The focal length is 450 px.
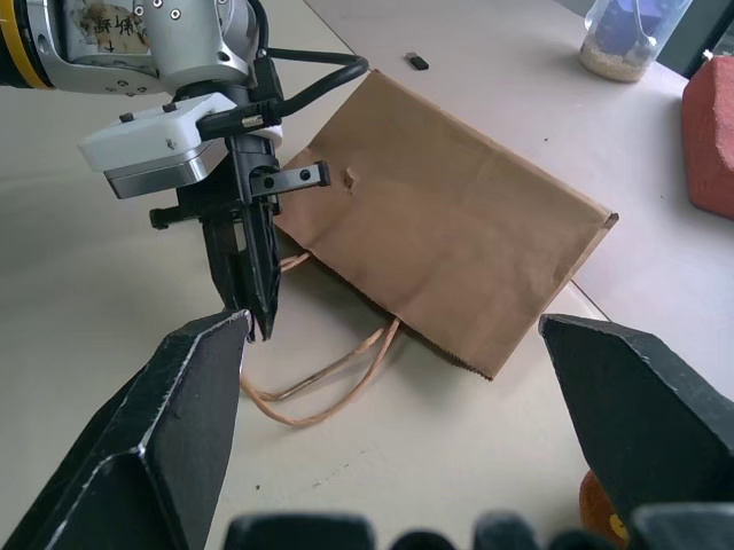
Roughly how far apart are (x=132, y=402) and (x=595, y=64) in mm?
626

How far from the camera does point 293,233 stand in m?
0.303

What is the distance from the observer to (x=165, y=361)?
0.071 meters

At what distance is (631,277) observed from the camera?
0.325m

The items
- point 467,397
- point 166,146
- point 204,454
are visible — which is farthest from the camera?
point 467,397

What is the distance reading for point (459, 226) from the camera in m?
0.294

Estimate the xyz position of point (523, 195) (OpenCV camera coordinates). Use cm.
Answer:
(10.7, -5.3, 29.7)

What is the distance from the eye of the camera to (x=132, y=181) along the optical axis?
0.632ft

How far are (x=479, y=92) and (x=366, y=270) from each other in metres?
0.299

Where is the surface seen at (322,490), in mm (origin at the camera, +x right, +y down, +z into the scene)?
(-19, 104, 218)

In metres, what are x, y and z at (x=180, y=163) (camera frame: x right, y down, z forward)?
(-0.075, -0.047, 0.188)

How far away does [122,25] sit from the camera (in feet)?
0.724

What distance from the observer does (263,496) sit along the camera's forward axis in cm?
21.4

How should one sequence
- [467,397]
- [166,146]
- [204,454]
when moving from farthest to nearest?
[467,397] → [166,146] → [204,454]

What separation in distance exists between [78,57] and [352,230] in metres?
0.176

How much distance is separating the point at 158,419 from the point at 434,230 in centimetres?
24.9

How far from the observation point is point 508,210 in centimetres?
29.4

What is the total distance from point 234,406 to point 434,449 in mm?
171

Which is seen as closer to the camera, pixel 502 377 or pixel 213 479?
pixel 213 479

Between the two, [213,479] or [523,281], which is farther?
[523,281]

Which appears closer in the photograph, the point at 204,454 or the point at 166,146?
the point at 204,454

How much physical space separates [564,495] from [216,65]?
272 millimetres

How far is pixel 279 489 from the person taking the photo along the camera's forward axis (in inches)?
8.52
